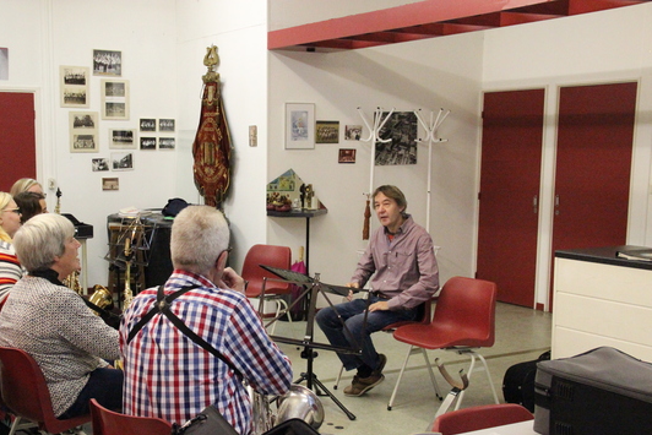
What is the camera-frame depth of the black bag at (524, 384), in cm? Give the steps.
Edges: (549, 349), (530, 412)
Actual size across the view ~ 37.2 cm
Size in pixels = sqrt((549 - 530)**2 + (412 - 349)**2) = 66 px
Focal length ~ 800 px
Distance from the camera = focal length * actual size / size in pixels = 800 * 37.2 / 66 = 450.9 cm
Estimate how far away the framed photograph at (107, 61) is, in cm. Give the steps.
Edges: (92, 62), (121, 62)
Actual size across the view ~ 30.6 cm
Size in pixels = 121 - 92 = 29 px
Distance from the camera = focal length * actual size / size in pixels = 800 * 30.6 / 29 = 844.1 cm
